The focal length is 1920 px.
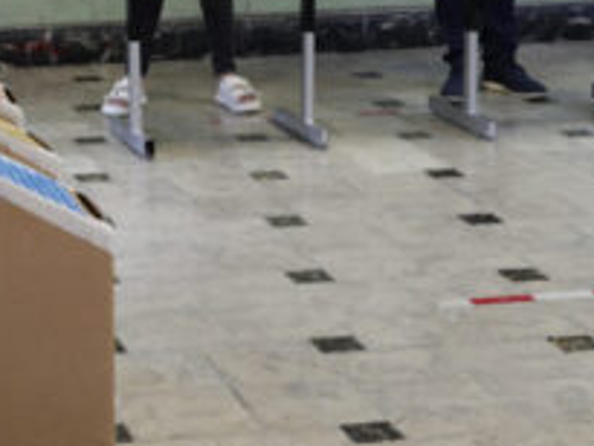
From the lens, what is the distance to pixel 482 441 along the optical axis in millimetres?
3859

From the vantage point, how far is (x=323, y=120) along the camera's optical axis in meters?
6.86

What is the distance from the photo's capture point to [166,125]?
22.1ft

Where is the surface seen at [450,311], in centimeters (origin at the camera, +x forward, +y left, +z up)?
(469, -36, -21)

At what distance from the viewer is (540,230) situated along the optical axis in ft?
17.9

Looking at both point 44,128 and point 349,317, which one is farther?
point 44,128

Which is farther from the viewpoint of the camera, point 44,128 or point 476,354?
point 44,128

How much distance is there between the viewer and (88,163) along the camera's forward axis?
6.17 metres

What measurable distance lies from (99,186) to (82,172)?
21cm

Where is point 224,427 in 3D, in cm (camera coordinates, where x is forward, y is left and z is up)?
(389, 15, -41)

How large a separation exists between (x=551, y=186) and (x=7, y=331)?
3.44 meters

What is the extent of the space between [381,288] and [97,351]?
7.03ft

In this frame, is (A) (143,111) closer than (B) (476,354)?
No

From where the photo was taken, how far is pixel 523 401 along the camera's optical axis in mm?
4091

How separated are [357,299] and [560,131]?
214cm

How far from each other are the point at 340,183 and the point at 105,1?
2.27m

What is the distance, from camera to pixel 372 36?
8.25 metres

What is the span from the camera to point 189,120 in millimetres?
6838

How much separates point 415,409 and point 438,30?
404cm

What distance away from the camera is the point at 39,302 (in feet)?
8.95

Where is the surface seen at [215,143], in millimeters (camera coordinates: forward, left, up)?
(6480, 273, 268)
